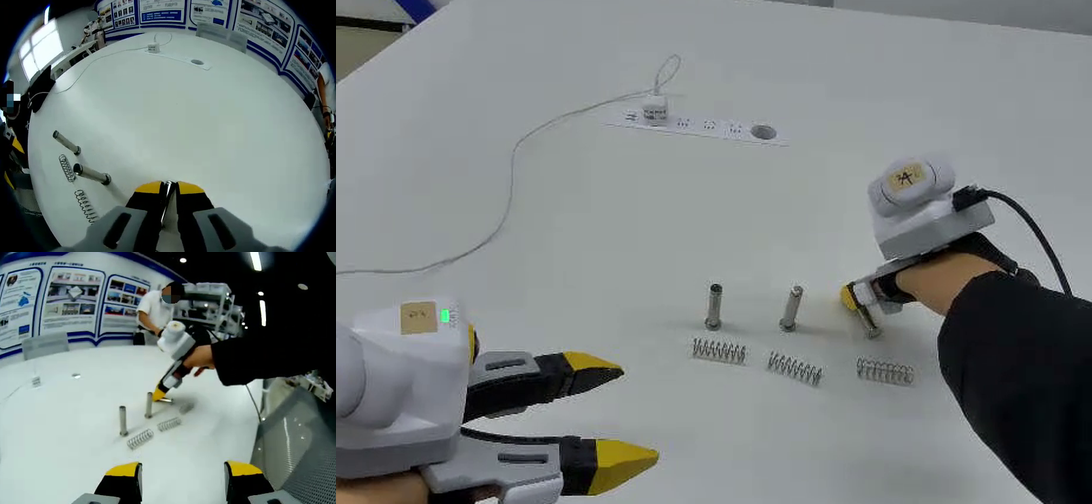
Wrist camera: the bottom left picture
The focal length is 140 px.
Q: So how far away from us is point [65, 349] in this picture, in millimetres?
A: 942 mm
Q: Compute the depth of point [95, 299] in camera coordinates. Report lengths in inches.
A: 69.9 in
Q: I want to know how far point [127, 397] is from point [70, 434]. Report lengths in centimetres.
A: 19.3 cm
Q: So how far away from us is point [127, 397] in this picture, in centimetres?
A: 38.0 cm
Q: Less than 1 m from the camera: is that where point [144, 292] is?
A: No
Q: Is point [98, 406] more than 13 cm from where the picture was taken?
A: Yes
